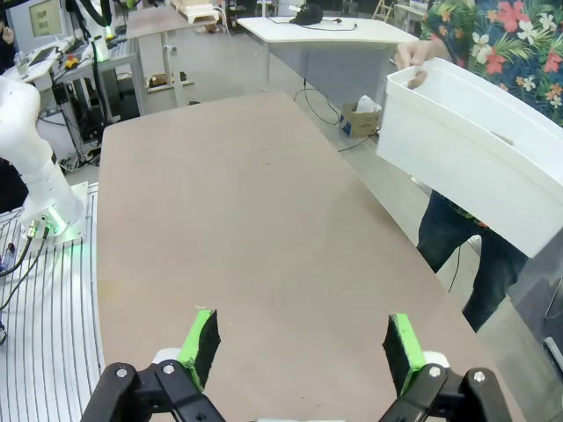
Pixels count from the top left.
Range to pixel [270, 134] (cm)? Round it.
83 centimeters
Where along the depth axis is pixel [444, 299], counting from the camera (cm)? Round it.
51 centimeters
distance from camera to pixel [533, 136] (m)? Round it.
0.43 meters
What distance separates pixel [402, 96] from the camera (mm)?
432 millimeters
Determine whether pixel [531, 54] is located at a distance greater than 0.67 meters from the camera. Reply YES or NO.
NO
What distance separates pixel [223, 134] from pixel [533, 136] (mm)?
736 millimeters
